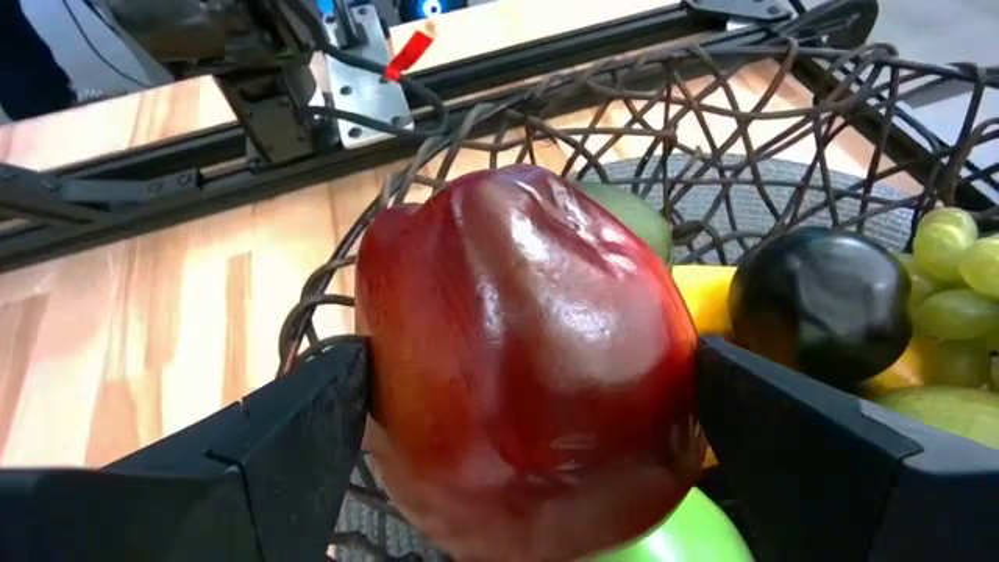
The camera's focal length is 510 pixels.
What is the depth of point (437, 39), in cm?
43.6
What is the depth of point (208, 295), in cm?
30.6
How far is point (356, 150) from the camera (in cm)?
34.1
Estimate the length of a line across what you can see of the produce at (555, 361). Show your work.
Physical span ~ 6.2 cm
Edge pixels: (374, 372), (693, 354)
Apparent span = sqrt((693 - 374)**2 + (372 - 354)**2) = 320 px
